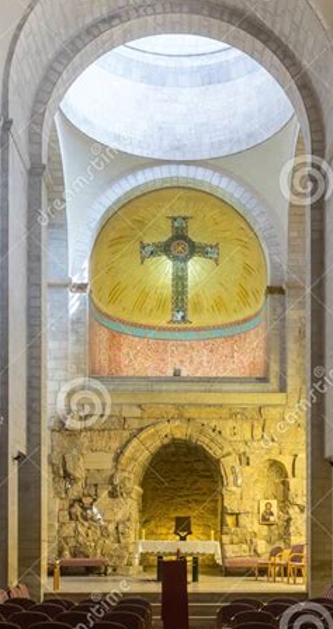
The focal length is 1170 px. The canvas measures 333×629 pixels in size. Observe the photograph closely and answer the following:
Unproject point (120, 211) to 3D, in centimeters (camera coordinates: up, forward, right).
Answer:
(283, 3206, -127)

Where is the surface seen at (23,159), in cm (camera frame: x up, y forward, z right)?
(273, 2067, -252)

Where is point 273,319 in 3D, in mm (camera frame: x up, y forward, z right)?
(-128, 30473, 2785)

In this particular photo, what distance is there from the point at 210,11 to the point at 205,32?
0.83 metres

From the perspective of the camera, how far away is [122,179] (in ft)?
101

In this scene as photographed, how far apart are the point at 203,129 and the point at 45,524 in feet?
42.8

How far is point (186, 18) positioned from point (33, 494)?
9365 millimetres

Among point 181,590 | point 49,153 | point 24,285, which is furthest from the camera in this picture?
point 49,153

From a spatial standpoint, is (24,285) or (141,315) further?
(141,315)

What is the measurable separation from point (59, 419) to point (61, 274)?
3771 millimetres

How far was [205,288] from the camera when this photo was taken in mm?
32574

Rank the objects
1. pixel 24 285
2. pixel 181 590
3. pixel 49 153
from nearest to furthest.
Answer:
pixel 181 590
pixel 24 285
pixel 49 153

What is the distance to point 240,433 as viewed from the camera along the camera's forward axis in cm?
2949

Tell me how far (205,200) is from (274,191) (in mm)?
2692

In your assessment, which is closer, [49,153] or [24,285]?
[24,285]

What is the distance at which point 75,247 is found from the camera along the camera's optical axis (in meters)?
30.2

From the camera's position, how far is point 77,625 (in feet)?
37.2

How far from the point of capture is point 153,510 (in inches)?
1256

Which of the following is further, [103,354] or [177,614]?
[103,354]

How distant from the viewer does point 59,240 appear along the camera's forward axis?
99.1 feet

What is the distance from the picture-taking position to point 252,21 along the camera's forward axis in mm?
21757

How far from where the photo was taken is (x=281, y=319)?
30.2 m

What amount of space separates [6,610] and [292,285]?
17643mm
